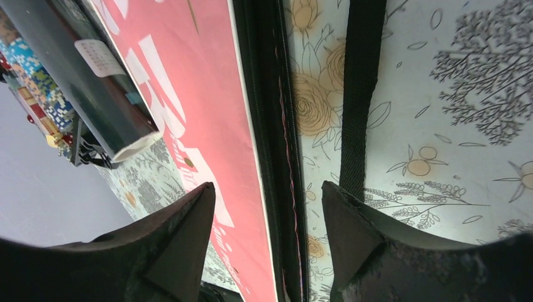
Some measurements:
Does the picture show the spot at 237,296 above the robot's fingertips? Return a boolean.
False

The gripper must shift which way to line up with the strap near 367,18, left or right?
Right

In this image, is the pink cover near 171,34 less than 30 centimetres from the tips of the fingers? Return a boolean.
True

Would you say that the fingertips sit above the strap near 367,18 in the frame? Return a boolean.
False

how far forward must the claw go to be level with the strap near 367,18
Around 1.9 inches

